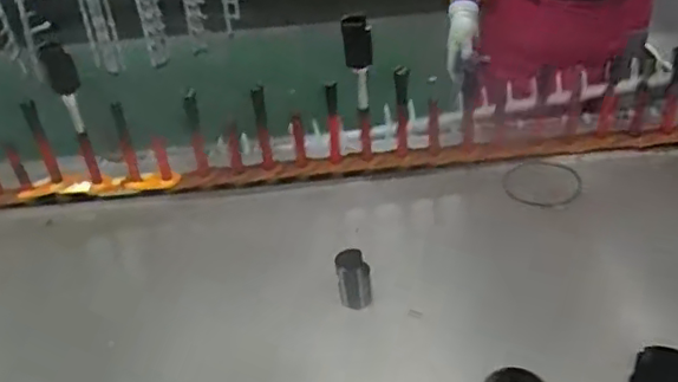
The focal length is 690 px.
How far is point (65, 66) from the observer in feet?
3.176

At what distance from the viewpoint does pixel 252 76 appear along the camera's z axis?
8.599ft

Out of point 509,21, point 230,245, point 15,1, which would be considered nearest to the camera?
point 230,245

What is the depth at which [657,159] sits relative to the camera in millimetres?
1044

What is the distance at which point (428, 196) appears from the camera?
1.102m

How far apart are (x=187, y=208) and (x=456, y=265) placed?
0.440 m

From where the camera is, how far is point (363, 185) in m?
1.071

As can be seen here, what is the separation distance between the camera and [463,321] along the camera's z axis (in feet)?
3.740

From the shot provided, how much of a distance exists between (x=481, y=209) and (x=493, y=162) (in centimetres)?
7.9

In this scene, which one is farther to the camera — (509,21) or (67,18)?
(67,18)

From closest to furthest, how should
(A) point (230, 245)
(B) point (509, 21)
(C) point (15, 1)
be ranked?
(A) point (230, 245), (B) point (509, 21), (C) point (15, 1)

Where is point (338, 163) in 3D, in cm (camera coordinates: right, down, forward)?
(-0.1, -4.2, 108.3)

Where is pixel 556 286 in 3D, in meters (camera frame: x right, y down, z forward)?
(0.354, 0.155, 1.118)

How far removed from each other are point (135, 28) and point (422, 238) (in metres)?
1.586

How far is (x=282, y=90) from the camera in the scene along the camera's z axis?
270.5 cm

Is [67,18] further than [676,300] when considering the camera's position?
Yes

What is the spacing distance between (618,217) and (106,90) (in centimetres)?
186.6

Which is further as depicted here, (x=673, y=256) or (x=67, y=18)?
(x=67, y=18)

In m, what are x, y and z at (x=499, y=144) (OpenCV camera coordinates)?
(0.249, -0.072, 1.079)

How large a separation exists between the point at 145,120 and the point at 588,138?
1.760 meters

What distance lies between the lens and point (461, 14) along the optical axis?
1407 millimetres

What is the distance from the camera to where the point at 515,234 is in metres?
1.119

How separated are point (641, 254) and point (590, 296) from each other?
104 mm
